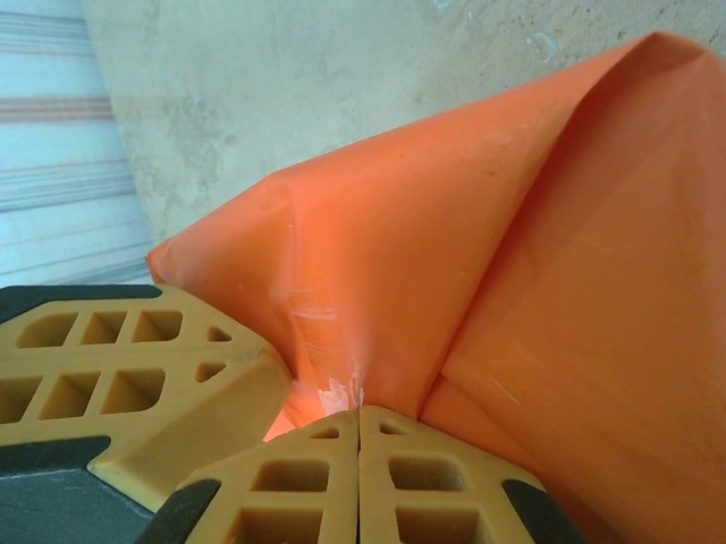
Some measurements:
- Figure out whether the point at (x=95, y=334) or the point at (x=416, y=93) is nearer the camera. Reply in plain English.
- the point at (x=95, y=334)
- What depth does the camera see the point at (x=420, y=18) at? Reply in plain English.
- Somewhere near 228 mm.
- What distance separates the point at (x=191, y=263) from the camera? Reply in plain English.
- Maybe 123 mm.
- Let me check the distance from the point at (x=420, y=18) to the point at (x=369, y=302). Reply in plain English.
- I get 202 mm.
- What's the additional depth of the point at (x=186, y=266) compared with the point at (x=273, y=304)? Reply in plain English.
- 21 mm more distance.
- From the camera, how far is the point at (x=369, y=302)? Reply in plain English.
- It's 80 mm away.
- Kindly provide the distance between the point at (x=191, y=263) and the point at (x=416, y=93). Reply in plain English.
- My estimate is 169 mm.
